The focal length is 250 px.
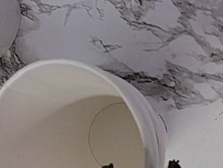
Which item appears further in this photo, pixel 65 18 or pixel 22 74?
pixel 65 18

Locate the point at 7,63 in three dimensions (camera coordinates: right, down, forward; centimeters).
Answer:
(-13.6, -2.4, 31.1)

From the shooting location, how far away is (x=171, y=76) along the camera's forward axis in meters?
0.237

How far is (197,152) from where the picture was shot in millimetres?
220

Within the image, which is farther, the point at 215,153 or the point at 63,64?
the point at 215,153

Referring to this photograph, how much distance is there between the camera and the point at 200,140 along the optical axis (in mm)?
220

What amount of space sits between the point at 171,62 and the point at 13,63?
19.7 cm

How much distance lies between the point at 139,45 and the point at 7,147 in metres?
0.167

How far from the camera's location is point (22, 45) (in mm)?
306

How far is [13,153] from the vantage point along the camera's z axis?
0.132 meters

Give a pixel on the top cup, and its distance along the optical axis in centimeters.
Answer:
(56, 145), 16.3 centimeters

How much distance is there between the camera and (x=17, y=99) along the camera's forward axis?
131mm

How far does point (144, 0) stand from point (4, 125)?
0.194 metres

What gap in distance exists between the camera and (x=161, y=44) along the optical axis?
0.801 feet

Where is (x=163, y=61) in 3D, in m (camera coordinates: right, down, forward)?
(0.051, -0.021, 0.241)

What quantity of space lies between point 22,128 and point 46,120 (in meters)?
0.020

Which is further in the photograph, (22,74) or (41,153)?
(41,153)

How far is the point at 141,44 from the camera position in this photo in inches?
9.90
